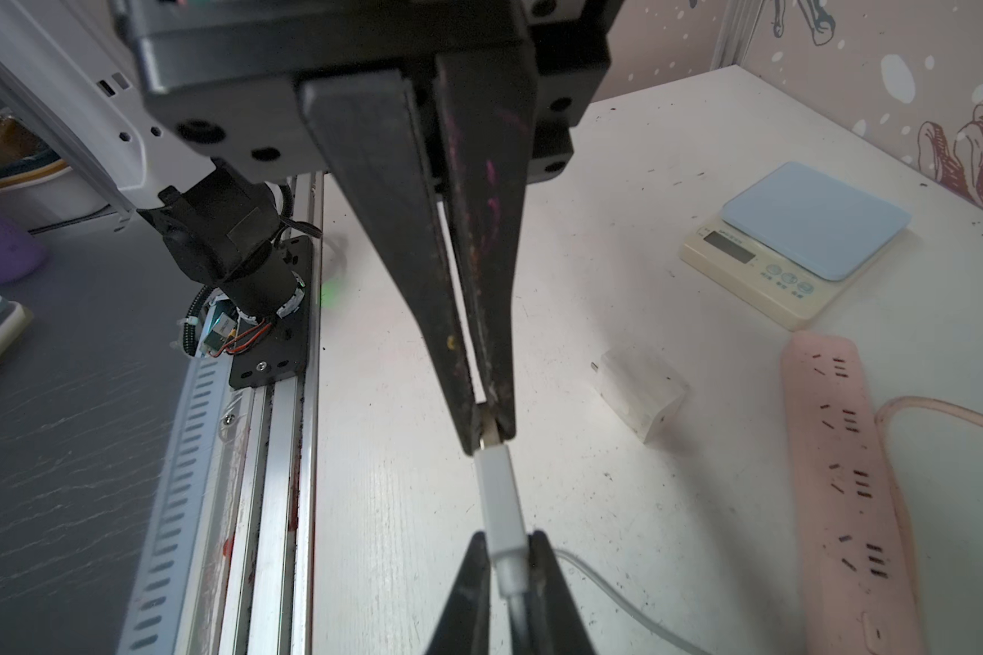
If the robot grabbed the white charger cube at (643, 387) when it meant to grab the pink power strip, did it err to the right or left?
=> left
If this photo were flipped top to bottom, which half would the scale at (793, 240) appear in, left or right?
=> right
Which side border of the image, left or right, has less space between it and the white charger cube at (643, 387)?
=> right
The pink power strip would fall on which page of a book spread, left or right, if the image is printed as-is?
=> right
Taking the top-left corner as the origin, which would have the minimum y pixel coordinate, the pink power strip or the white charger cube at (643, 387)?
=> the white charger cube
